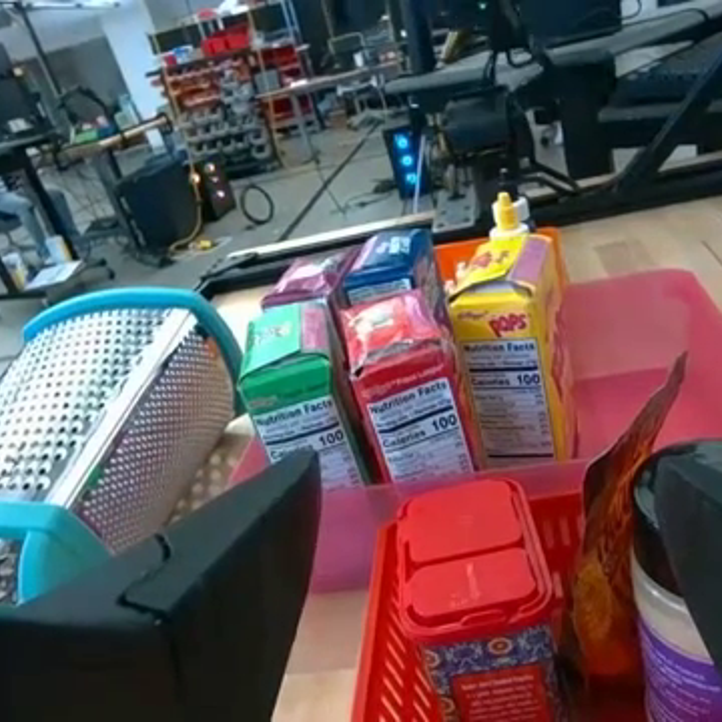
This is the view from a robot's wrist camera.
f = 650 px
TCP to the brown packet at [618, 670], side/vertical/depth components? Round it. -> right by 6 cm, down by 12 cm and forward by 8 cm
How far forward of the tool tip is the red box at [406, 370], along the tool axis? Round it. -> 16 cm
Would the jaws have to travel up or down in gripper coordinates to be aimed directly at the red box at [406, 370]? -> down
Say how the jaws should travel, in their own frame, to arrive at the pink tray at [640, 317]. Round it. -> right by 12 cm, down by 6 cm and forward by 31 cm
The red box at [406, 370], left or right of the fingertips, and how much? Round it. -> left by 2 cm
